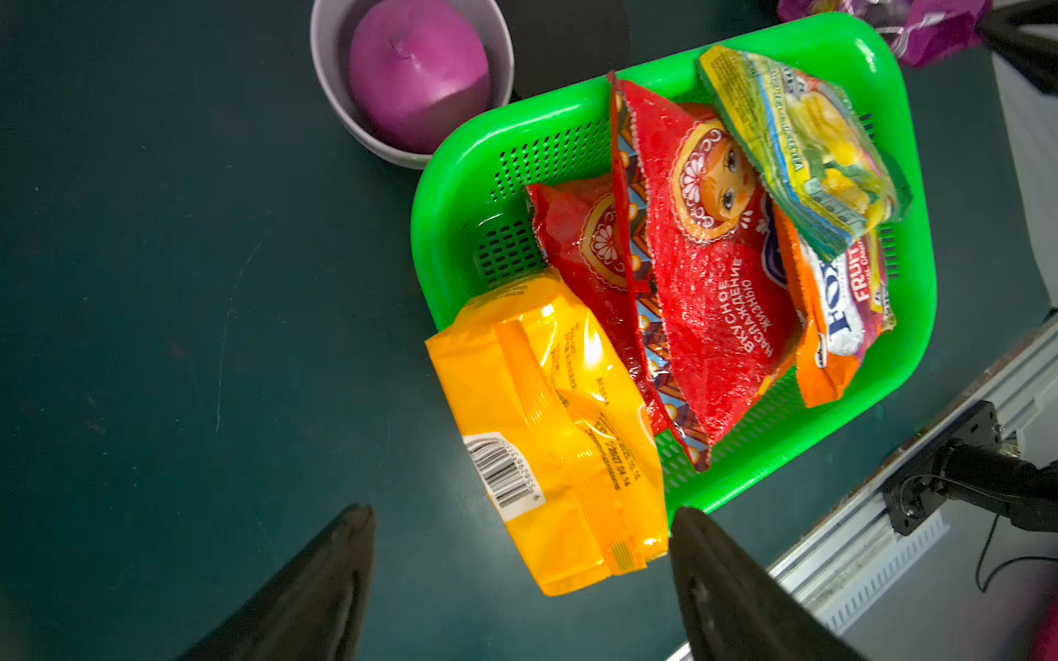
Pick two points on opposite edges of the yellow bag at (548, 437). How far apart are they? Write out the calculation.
Physical size ≈ 8.0 cm
Edge pixels: (477, 471), (639, 396)
Size in the image = √((639 − 477)² + (471 − 396)²) = 179 px
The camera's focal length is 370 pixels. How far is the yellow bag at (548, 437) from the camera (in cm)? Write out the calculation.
Distance = focal length × physical size / size in the image = 370 × 8.0 / 179 = 16.5 cm
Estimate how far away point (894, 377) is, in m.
0.288
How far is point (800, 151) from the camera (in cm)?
21.0
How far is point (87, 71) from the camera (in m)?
0.222
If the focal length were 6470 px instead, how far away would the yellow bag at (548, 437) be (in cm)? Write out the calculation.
Distance = focal length × physical size / size in the image = 6470 × 8.0 / 179 = 289.2 cm
